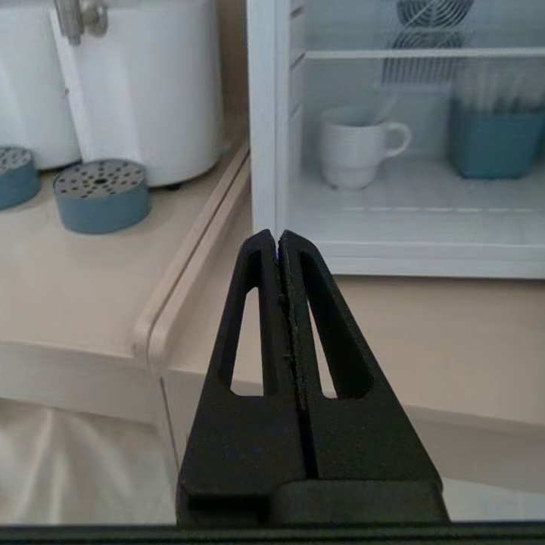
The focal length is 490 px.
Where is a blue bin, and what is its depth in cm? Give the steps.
Position in the image: (495, 138)
Endpoints: (496, 179), (501, 113)
Size in the image = √((501 - 496)² + (179 - 113)²) = 66 px
Real size ≈ 7.1 cm
Distance = focal length × real size / size in the image = 490 × 7.1 / 66 = 52.7 cm
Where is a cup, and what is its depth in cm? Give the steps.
Position in the image: (353, 152)
Endpoints: (320, 145), (403, 151)
Size in the image = √((403 - 320)² + (151 - 145)²) = 83 px
Real size ≈ 9.0 cm
Distance = focal length × real size / size in the image = 490 × 9.0 / 83 = 53.1 cm
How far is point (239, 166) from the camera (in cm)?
68.2
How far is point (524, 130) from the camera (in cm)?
50.9
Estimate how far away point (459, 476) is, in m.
0.414
